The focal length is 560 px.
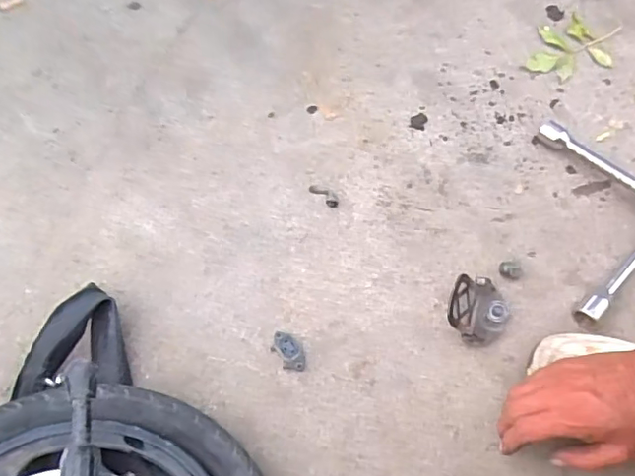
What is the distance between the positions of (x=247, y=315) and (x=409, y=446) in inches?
8.46

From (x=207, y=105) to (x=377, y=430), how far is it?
17.87 inches

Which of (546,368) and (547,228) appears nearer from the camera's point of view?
(546,368)

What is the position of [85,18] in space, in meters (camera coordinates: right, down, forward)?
(-0.326, -0.309, 0.788)

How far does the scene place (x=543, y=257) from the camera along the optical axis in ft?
2.103

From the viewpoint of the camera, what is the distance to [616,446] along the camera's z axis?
1.530 ft

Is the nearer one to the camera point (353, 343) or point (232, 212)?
point (353, 343)

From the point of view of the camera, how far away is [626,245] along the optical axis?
0.644m

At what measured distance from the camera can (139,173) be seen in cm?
69.3

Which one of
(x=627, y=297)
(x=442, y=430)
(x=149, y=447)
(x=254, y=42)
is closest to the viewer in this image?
(x=149, y=447)

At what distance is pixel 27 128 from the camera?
721 millimetres

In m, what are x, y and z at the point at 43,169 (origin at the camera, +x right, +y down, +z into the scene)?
(-0.339, -0.085, 0.696)

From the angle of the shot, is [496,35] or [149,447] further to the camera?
[496,35]

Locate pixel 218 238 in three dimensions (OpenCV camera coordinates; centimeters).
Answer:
(-11.6, 0.1, 65.3)

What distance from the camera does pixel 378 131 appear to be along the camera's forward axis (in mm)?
717

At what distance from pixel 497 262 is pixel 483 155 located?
146mm

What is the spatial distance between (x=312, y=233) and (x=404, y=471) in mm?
273

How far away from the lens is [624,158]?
699 mm

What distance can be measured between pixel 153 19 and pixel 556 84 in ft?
1.843

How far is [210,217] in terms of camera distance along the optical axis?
66.5 centimetres

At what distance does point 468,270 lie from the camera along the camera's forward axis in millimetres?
634

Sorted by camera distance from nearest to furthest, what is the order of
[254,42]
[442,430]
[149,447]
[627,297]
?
[149,447] → [442,430] → [627,297] → [254,42]

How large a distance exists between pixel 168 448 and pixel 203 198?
0.986 feet
